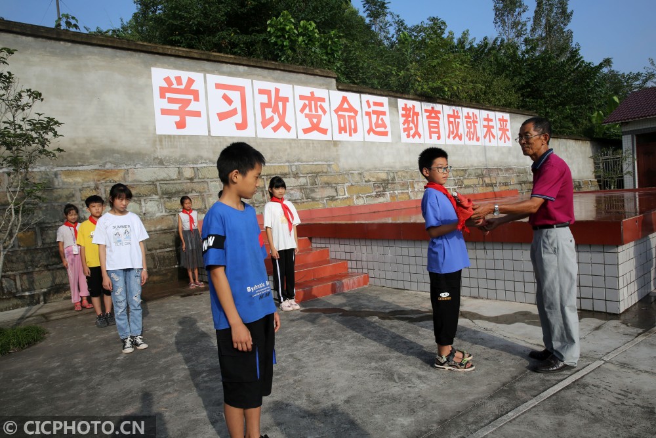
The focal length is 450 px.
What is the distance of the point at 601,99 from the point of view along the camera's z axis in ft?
82.6

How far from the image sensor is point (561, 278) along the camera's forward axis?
10.8ft

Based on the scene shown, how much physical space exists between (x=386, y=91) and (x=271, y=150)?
432 cm

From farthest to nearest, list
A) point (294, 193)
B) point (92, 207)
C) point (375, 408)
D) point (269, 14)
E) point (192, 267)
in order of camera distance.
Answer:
point (269, 14), point (294, 193), point (192, 267), point (92, 207), point (375, 408)

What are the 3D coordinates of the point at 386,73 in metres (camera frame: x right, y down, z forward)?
(2.22, -5.56, 17.25)

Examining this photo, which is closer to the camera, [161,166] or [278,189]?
[278,189]

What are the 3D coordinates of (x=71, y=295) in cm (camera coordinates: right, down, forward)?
(-390, 116, 684)

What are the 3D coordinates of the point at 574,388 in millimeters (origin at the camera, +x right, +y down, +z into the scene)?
(1648, 1129, 3004)

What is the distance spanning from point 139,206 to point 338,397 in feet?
18.8

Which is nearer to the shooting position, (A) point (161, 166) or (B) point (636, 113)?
(A) point (161, 166)

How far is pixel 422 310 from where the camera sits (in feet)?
17.1

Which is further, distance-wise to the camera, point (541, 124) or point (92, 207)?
point (92, 207)

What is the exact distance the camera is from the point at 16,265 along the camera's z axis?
6.41 meters

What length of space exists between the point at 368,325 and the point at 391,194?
24.9 ft

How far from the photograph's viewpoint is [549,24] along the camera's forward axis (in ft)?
114

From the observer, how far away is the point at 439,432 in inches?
102

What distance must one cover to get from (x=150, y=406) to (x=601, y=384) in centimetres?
313

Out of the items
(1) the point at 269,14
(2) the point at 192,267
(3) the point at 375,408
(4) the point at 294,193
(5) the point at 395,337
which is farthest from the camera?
(1) the point at 269,14

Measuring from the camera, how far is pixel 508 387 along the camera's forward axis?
10.2 feet

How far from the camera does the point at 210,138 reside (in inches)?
336

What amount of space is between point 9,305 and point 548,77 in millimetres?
24514

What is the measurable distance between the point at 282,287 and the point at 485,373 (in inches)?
118

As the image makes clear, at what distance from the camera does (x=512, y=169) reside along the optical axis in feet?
54.5
